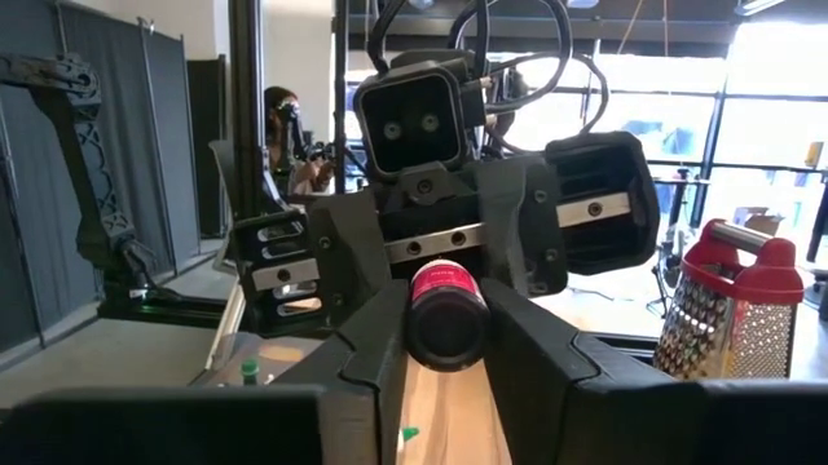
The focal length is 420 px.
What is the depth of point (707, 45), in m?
3.877
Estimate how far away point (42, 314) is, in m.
2.255
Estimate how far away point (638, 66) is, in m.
3.815
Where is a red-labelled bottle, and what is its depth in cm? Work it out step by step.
Pixel: (446, 317)
Opposite edges: (408, 310), (488, 322)
Size in the image = sqrt((488 - 408)^2 + (322 - 310)^2) = 81 px
Real size: about 1.7 cm
Depth = focal length * real size / size in the image = 420 * 1.7 / 81 = 8.8 cm
